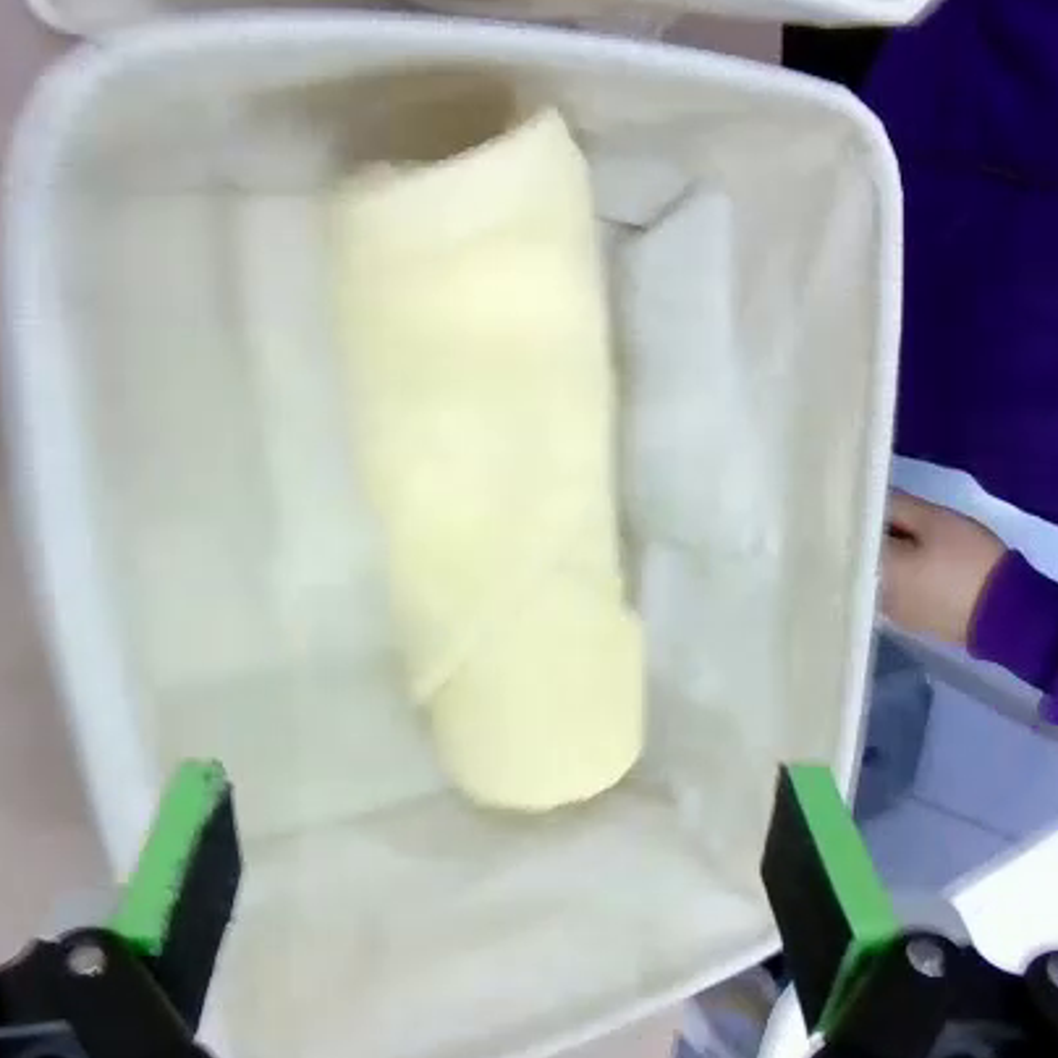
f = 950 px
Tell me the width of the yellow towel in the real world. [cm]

7.7

